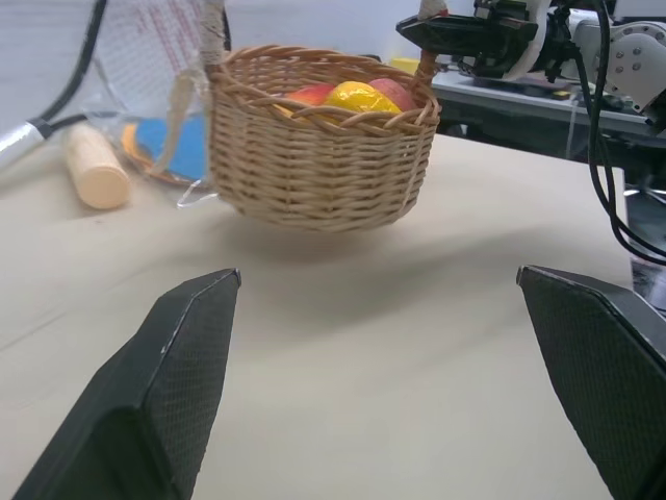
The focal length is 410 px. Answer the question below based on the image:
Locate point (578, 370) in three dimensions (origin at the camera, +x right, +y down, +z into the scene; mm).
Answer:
(46, 22, 77)

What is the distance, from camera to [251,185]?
0.306 metres

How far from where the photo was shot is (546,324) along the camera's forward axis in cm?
9.0

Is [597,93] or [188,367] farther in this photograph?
[597,93]

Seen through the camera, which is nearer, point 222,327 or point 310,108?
point 222,327

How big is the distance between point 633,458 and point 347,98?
1.017 feet

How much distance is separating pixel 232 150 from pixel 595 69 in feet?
1.047

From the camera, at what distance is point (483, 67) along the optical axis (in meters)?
0.339

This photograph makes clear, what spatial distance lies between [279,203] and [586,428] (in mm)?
255

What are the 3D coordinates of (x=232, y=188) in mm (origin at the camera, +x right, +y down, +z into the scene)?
(-77, -49, 316)

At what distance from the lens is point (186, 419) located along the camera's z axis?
0.220ft

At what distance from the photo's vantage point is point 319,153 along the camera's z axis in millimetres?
282

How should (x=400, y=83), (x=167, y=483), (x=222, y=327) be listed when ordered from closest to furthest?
(x=167, y=483) < (x=222, y=327) < (x=400, y=83)

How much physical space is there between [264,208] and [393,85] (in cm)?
16.8

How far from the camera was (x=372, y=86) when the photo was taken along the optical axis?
0.358 m

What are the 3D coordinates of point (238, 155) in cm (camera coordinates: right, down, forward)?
(-6.9, -7.0, 29.9)

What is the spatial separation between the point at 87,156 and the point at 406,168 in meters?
0.344

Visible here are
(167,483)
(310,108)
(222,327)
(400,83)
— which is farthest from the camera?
(400,83)

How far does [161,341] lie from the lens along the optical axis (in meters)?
0.064

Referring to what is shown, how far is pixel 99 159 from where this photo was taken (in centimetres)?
42.9

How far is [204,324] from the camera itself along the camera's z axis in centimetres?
7.7

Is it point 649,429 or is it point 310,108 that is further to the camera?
point 310,108
